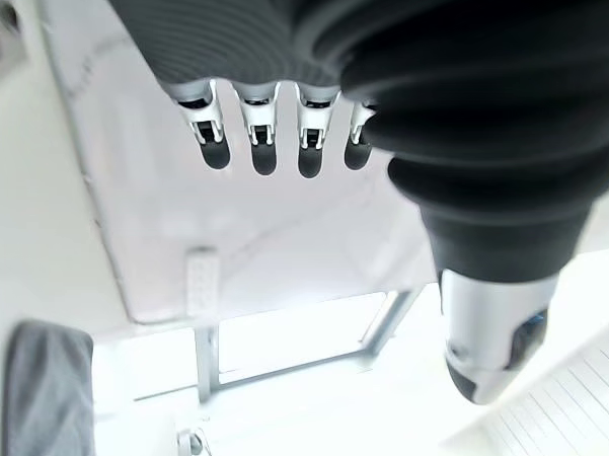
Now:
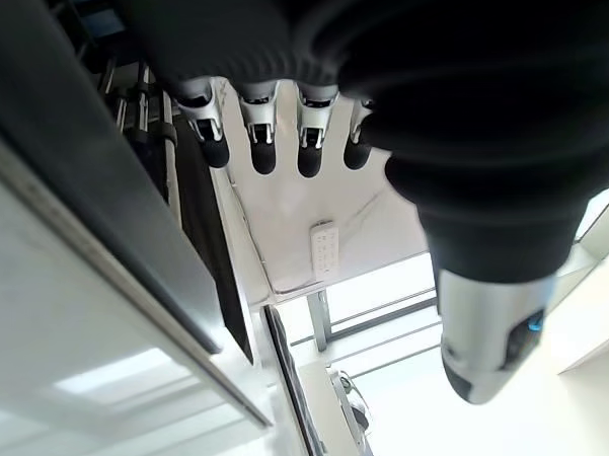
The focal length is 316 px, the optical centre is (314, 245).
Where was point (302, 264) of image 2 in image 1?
[173, 294]
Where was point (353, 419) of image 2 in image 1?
out of view
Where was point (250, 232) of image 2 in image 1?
[105, 241]
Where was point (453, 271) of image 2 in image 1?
on the gripper
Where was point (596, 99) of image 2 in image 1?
on the gripper
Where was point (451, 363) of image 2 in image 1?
on the gripper
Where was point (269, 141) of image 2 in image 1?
on the gripper
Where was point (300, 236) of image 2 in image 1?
[173, 259]
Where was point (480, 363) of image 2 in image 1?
moved
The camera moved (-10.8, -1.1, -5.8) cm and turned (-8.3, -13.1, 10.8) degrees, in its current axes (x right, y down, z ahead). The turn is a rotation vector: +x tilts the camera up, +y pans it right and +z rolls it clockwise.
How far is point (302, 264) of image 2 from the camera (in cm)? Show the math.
Same point in image 1: (173, 294)
Lens distortion: small
Corrected for the turn = (173, 294) rotated by (8.3, 13.1, -10.8) degrees = (260, 263)
Disparity in x = 260 − 302 = -42 px
Pixels from centre = 260 − 314 = -54 px
Depth = (focal length × move right − pixels from centre × move ahead) / disparity = (316 × (-10.8) − (-54) × (-5.8)) / (-42) = (-3412.8 − 313.2) / (-42) = -3726 / (-42) = 88.7 cm
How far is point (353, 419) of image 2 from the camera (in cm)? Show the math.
Same point in image 1: out of view, so can't triangulate
Depth by eye ≈ 89.9 cm
